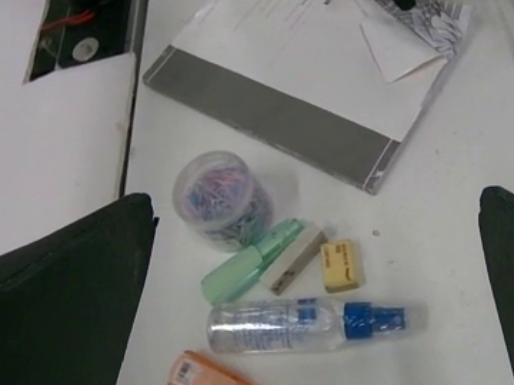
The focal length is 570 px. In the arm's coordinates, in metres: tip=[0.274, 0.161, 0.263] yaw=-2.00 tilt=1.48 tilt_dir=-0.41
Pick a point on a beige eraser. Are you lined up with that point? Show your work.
Beige eraser: pixel (337, 254)
Going straight down, the gripper lands at: (404, 382)
Gap right in the picture: about -0.039 m
Gap up in the picture: about 0.083 m
Picture right, in the arm's axes = (cos(yaw), sin(yaw)) = (cos(-2.00), sin(-2.00)) = (-0.416, -0.909)
Picture up, in the arm's axes = (-sin(yaw), cos(yaw)) = (0.909, -0.416)
Move = gap right * picture right + gap up * picture up = -0.039 * (-0.416, -0.909) + 0.083 * (0.909, -0.416) = (0.092, 0.001) m
New position = tip + move = (0.274, 0.161) + (0.092, 0.001) = (0.366, 0.162) m
Length of the move = sqrt(0.092^2 + 0.001^2) = 0.092 m
Lined up (within 0.02 m)? 0.092 >= 0.02, so no
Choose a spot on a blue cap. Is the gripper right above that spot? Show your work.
Blue cap: pixel (366, 320)
Going straight down, the gripper lands at: (404, 382)
Gap right in the picture: about -0.019 m
Gap up in the picture: about 0.034 m
Picture right, in the arm's axes = (cos(yaw), sin(yaw)) = (cos(-2.00), sin(-2.00)) = (-0.416, -0.909)
Picture up, in the arm's axes = (-sin(yaw), cos(yaw)) = (0.909, -0.416)
Move = gap right * picture right + gap up * picture up = -0.019 * (-0.416, -0.909) + 0.034 * (0.909, -0.416) = (0.039, 0.003) m
New position = tip + move = (0.274, 0.161) + (0.039, 0.003) = (0.313, 0.164) m
Length of the move = sqrt(0.039^2 + 0.003^2) = 0.039 m
Lined up (within 0.02 m)? 0.039 >= 0.02, so no
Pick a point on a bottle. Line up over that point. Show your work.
Bottle: pixel (309, 325)
Going straight down, the gripper lands at: (404, 382)
Gap right in the picture: about -0.055 m
Gap up in the picture: about 0.031 m
Picture right, in the arm's axes = (cos(yaw), sin(yaw)) = (cos(-2.00), sin(-2.00)) = (-0.416, -0.909)
Picture up, in the arm's axes = (-sin(yaw), cos(yaw)) = (0.909, -0.416)
Move = gap right * picture right + gap up * picture up = -0.055 * (-0.416, -0.909) + 0.031 * (0.909, -0.416) = (0.051, 0.037) m
New position = tip + move = (0.274, 0.161) + (0.051, 0.037) = (0.325, 0.198) m
Length of the move = sqrt(0.051^2 + 0.037^2) = 0.063 m
Already lined up (within 0.02 m)? 0.063 >= 0.02, so no
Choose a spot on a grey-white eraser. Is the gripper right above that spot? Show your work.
Grey-white eraser: pixel (301, 248)
Going straight down, the gripper lands at: (404, 382)
Gap right in the picture: about -0.063 m
Gap up in the picture: about 0.087 m
Picture right, in the arm's axes = (cos(yaw), sin(yaw)) = (cos(-2.00), sin(-2.00)) = (-0.416, -0.909)
Picture up, in the arm's axes = (-sin(yaw), cos(yaw)) = (0.909, -0.416)
Move = gap right * picture right + gap up * picture up = -0.063 * (-0.416, -0.909) + 0.087 * (0.909, -0.416) = (0.105, 0.021) m
New position = tip + move = (0.274, 0.161) + (0.105, 0.021) = (0.379, 0.182) m
Length of the move = sqrt(0.105^2 + 0.021^2) = 0.107 m
Lined up (within 0.02 m)? 0.107 >= 0.02, so no
